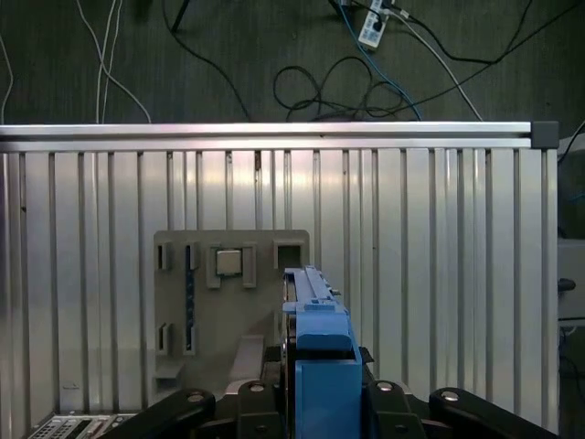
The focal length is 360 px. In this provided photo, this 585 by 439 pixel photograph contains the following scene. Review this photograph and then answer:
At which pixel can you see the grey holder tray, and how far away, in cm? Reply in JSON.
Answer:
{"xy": [233, 303], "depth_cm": 48.6}

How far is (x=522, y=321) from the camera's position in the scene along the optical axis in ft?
1.658

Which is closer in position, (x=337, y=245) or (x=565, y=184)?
(x=337, y=245)

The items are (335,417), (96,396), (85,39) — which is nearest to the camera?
(335,417)

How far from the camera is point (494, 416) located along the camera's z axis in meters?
0.101

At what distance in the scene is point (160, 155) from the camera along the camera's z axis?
0.492 metres

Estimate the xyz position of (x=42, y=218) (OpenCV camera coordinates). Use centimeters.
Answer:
(-33.7, -0.8, 48.8)

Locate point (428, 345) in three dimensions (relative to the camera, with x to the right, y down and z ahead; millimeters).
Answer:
(192, 169, 502)

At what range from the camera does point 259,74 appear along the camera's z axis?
4.367 ft

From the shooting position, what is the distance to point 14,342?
0.489 metres

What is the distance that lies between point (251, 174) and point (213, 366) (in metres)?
0.265

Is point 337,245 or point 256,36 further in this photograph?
point 256,36

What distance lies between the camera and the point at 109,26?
4.325ft

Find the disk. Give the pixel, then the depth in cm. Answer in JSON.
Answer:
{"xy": [315, 315], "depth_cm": 12.9}

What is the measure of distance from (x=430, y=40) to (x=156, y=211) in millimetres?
1303

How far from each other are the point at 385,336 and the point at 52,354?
17.98 inches

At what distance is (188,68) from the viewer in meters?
1.323

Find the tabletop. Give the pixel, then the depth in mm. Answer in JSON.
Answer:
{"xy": [74, 275], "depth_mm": 490}

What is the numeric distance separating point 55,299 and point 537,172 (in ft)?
2.267

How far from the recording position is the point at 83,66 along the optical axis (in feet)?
4.329
